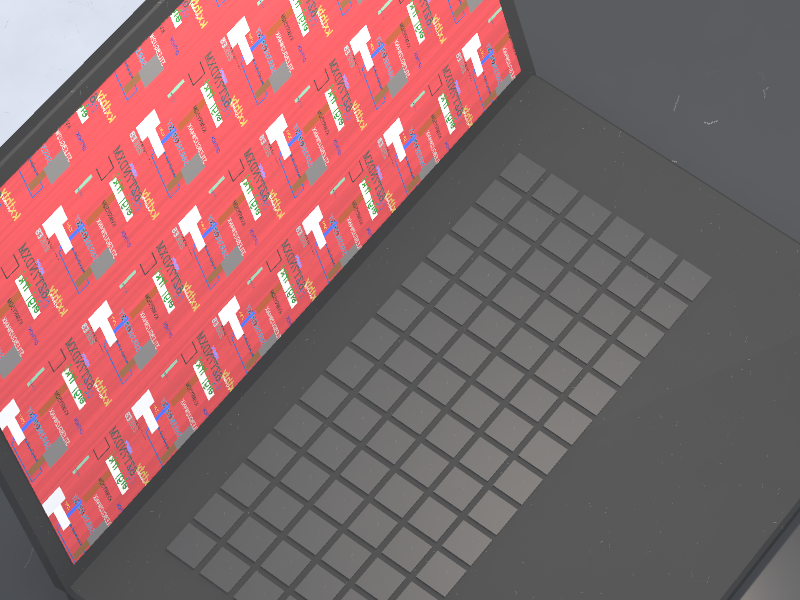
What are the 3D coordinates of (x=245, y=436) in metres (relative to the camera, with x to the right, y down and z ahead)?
(-0.069, 0.061, 1.480)

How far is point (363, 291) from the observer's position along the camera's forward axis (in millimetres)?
1519

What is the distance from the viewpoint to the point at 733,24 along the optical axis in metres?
1.613

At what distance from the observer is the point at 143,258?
55.17 inches

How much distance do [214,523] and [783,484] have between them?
25.5 centimetres

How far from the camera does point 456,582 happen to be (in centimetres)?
144.5

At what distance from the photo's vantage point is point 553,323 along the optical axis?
1512 millimetres

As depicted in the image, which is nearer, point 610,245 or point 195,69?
point 195,69

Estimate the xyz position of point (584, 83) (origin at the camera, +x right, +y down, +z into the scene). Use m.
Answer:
(0.089, -0.105, 1.594)

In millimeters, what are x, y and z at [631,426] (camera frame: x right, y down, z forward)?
(105, 57, 1487)

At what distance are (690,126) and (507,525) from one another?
239 mm

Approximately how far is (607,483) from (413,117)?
19.3 cm

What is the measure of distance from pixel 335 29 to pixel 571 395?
19.9 cm

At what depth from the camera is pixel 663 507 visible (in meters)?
1.467

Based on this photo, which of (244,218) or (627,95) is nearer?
(244,218)

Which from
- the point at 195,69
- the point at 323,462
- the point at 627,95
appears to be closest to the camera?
the point at 195,69

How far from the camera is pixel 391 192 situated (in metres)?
1.524

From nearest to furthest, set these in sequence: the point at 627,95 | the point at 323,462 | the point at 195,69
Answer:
the point at 195,69
the point at 323,462
the point at 627,95

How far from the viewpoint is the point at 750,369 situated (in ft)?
4.932

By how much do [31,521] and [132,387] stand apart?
7.3cm

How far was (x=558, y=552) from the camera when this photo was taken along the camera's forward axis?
1.455 metres

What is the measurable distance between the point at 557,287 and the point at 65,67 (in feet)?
2.885
